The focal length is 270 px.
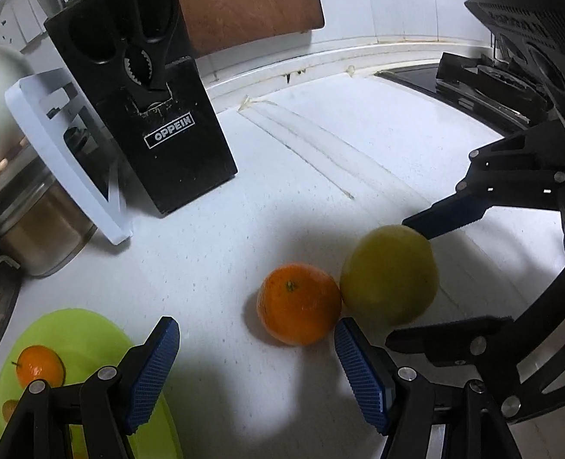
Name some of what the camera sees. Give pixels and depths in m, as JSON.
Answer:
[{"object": "larger yellow-green citrus", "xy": [389, 273], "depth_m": 0.105}, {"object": "green plate", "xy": [156, 446], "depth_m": 0.087}, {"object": "black OPPEIN knife block", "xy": [165, 131], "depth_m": 0.182}, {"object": "white stand", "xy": [65, 161], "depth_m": 0.126}]

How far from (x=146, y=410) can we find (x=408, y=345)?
0.11 m

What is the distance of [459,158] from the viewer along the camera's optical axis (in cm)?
21.4

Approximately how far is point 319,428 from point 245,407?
1.54 inches

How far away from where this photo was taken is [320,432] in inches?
3.91

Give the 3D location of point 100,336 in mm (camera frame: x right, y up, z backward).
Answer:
(-115, -67, -131)

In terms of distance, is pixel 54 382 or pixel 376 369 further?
pixel 54 382

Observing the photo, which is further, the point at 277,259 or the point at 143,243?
the point at 143,243

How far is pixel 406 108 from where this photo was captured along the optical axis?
29.3 centimetres

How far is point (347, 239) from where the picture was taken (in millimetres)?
173

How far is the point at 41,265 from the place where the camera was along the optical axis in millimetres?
189

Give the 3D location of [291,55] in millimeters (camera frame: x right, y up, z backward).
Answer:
(22, 286, -369)

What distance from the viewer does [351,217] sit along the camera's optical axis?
18.5 cm

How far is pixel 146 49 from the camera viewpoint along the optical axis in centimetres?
12.8

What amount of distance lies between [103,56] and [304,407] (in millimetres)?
237

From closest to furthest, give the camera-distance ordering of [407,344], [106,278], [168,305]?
[407,344]
[168,305]
[106,278]

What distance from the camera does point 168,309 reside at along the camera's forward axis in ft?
0.52

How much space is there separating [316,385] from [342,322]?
39 mm
